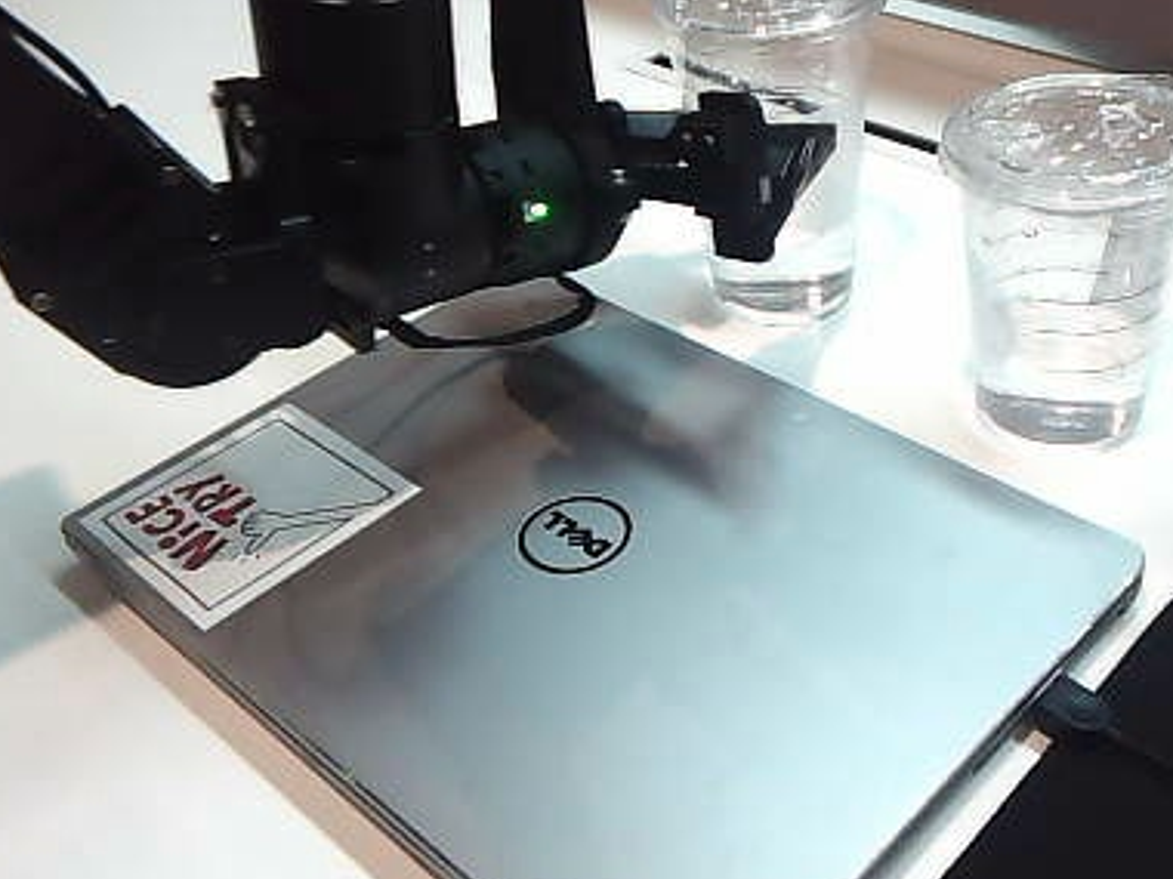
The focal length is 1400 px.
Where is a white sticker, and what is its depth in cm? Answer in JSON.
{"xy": [245, 513], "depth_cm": 52.3}
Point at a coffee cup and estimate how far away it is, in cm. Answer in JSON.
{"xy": [779, 35], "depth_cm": 54.5}
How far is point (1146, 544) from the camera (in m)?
0.502
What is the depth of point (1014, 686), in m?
0.430
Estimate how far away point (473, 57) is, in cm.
90.5
